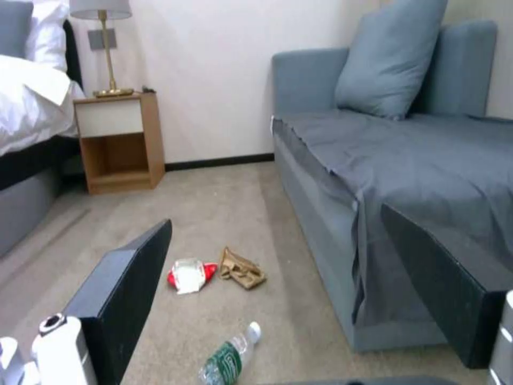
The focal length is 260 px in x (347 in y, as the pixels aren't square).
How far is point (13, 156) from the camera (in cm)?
114.9
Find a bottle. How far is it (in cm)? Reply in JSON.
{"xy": [222, 369], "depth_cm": 51.3}
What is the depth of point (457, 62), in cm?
103.8
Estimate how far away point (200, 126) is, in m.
1.908
